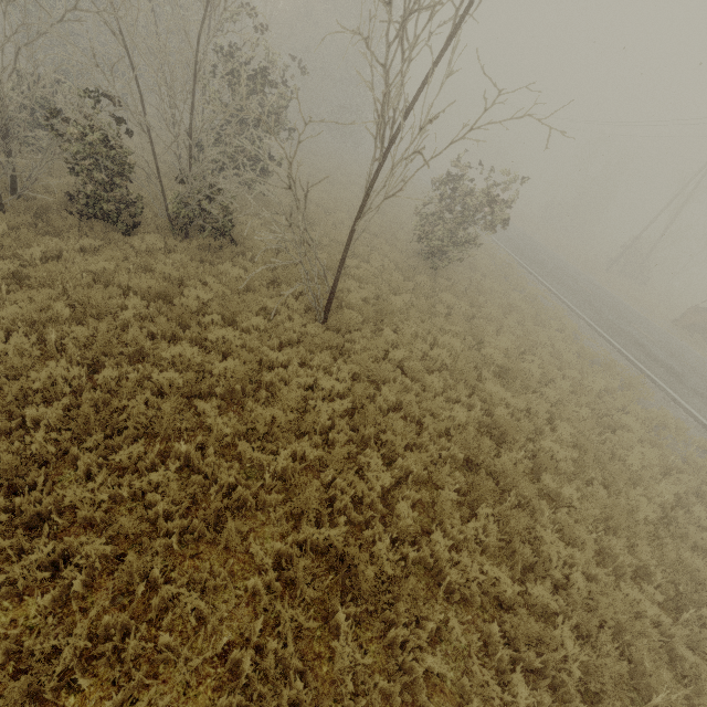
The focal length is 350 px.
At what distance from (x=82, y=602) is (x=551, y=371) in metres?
11.8

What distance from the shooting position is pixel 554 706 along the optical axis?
14.4 ft

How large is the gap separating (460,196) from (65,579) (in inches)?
649

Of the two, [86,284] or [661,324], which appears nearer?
[86,284]

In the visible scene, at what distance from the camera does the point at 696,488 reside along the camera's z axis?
8906 millimetres

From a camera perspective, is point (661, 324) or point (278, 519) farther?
point (661, 324)

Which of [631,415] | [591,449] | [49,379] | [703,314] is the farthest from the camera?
[703,314]

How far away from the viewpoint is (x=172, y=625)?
13.2ft

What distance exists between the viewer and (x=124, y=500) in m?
4.88

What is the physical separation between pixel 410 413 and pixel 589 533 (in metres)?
3.95

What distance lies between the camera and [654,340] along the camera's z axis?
17828mm

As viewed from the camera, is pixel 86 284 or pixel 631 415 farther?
pixel 631 415

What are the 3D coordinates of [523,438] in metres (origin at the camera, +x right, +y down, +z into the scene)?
(3.90, 1.94, 8.13)

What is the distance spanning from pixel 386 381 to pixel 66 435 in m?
6.18

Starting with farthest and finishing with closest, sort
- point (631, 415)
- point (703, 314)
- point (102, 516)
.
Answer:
point (703, 314)
point (631, 415)
point (102, 516)

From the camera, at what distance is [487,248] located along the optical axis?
22031mm

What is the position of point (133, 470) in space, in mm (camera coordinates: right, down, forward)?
(-3176, 1679, 5094)

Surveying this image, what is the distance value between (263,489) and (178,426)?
185 centimetres

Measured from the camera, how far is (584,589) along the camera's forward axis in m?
5.57

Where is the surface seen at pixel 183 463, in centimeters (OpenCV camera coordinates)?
(-264, 171, 550)

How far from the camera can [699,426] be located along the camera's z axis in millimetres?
12086

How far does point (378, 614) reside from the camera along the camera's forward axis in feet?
15.6
